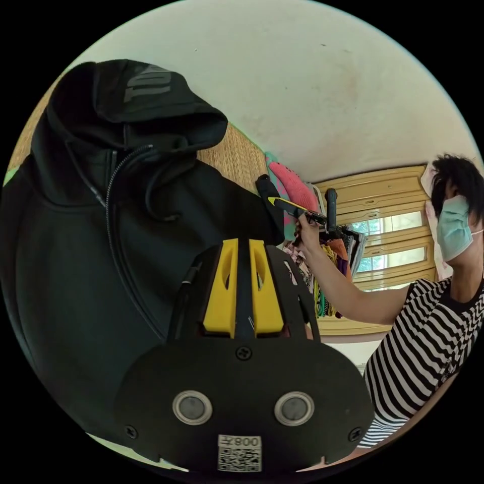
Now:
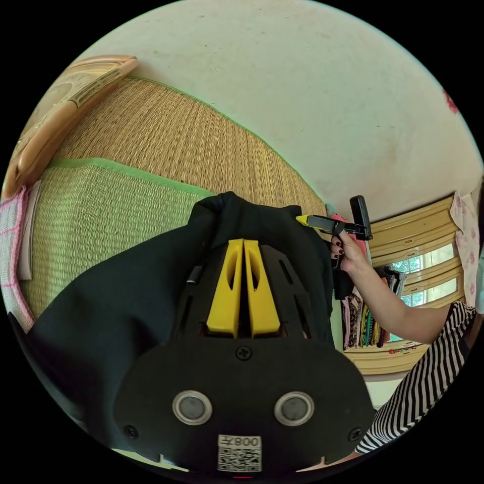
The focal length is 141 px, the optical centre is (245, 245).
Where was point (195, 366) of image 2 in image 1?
on the gripper
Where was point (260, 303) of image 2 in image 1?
moved
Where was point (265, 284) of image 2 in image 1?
moved
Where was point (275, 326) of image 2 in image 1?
on the gripper
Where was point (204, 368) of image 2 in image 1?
on the gripper
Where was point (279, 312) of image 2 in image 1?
on the gripper
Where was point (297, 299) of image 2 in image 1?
on the gripper
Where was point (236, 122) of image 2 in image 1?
out of view
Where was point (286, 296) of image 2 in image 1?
on the gripper
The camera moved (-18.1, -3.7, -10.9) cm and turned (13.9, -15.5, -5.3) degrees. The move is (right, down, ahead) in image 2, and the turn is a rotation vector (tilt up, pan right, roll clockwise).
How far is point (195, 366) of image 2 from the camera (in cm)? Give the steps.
Match in image 1: it moves with the camera, so can't triangulate
Estimated depth ~ 4.1 cm
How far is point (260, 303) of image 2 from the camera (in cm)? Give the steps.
Match in image 1: it moved, so can't triangulate
Estimated depth ~ 7.2 cm
